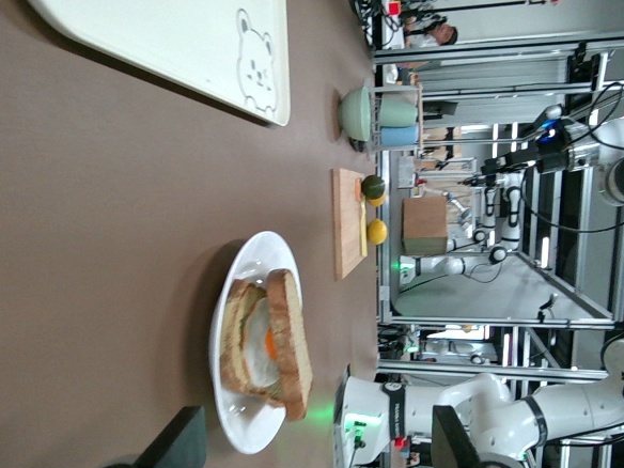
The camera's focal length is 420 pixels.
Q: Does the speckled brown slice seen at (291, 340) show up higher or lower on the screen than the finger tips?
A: Higher.
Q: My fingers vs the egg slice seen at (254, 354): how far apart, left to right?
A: 7.8 cm left.
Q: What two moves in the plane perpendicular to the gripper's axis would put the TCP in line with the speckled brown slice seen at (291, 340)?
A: 4.0 cm left; 3.0 cm down.
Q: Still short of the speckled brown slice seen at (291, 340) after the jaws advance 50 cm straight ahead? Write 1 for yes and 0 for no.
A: 0
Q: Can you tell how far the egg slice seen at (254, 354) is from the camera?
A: 40.3 cm.
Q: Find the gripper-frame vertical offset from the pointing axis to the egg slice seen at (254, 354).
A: 4.9 cm down.
